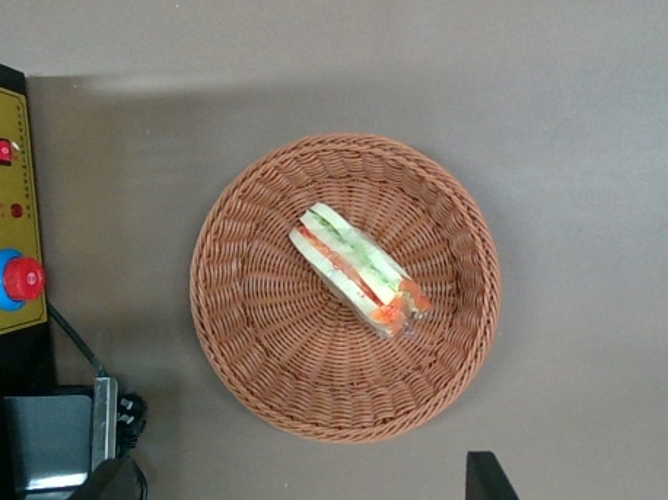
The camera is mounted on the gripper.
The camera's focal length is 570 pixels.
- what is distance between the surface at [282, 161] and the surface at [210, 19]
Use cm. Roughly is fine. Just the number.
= 18
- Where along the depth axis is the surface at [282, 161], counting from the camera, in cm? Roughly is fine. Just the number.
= 53
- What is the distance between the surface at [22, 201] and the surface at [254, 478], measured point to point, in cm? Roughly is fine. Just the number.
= 37
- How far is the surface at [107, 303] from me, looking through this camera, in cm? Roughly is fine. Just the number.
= 62
